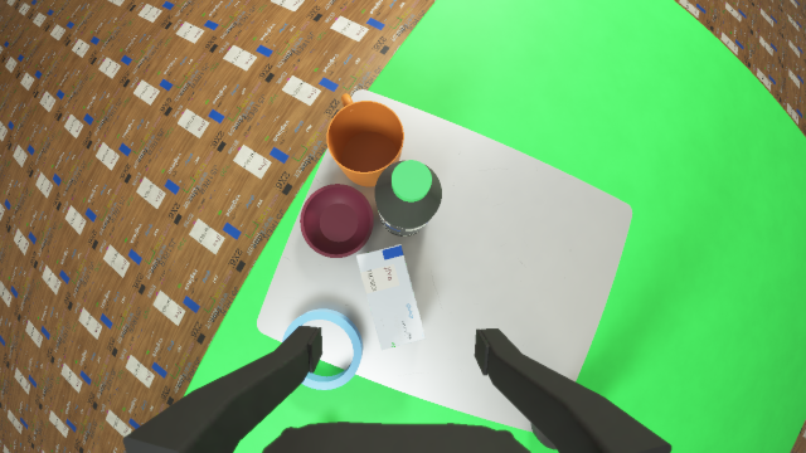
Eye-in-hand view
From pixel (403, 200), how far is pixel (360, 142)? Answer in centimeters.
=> 20 centimeters
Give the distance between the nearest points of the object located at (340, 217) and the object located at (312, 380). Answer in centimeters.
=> 6 centimeters
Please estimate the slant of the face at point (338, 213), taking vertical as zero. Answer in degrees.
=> 90°
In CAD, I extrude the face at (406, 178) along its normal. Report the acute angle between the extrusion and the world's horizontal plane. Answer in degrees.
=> 90°
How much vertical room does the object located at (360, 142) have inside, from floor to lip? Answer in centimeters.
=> 9 centimeters
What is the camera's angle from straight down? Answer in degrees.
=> 6°
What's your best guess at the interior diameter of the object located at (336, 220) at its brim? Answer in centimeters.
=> 8 centimeters
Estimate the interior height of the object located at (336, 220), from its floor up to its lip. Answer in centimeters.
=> 2 centimeters
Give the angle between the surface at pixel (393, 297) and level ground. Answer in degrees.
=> 0°
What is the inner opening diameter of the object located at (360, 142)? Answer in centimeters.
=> 8 centimeters
